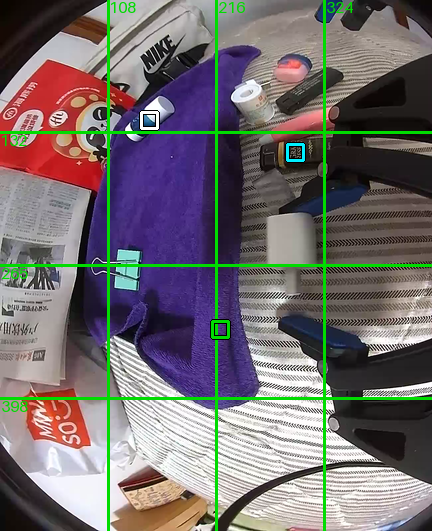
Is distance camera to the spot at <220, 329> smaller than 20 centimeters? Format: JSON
{"result": true}
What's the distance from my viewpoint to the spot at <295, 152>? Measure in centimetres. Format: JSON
{"result_cm": 11.9}
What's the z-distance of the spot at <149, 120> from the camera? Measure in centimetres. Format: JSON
{"result_cm": 21.0}
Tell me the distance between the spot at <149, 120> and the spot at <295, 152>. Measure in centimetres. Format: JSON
{"result_cm": 22.1}
